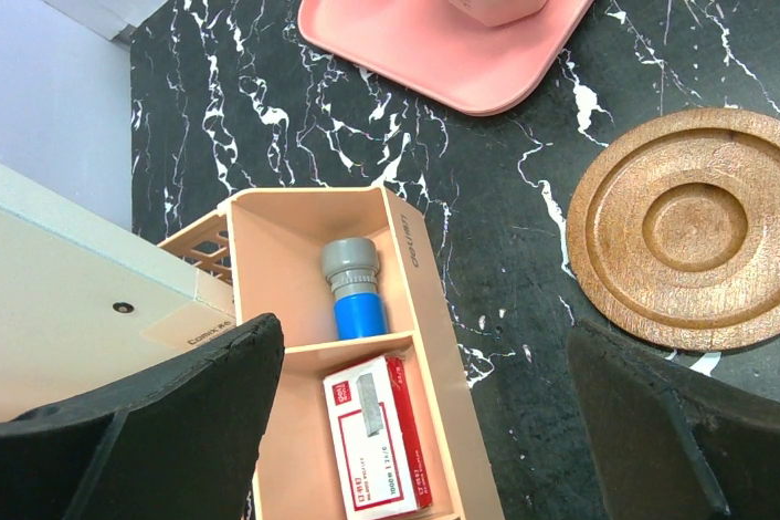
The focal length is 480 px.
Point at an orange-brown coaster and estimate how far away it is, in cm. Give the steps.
Pixel: (710, 220)
Edges: (710, 108), (710, 350)
Apparent size = 350 - 108 = 242 px
True size: about 10.7 cm
Depth = focal length * true size / apparent size = 480 * 10.7 / 242 = 21.2 cm
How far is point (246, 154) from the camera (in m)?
0.376
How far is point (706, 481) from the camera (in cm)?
7.6
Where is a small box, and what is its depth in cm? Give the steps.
Pixel: (379, 458)
Edges: (335, 448), (416, 430)
Apparent size = sqrt((416 - 335)^2 + (448 - 430)^2) = 83 px
True size: about 4.0 cm
Depth = focal length * true size / apparent size = 480 * 4.0 / 83 = 23.1 cm
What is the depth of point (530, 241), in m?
0.249
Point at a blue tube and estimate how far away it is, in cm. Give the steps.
Pixel: (356, 309)
Edges: (336, 319), (384, 311)
Apparent size = sqrt((384 - 336)^2 + (319 - 311)^2) = 49 px
True size: about 2.6 cm
Depth = focal length * true size / apparent size = 480 * 2.6 / 49 = 25.5 cm
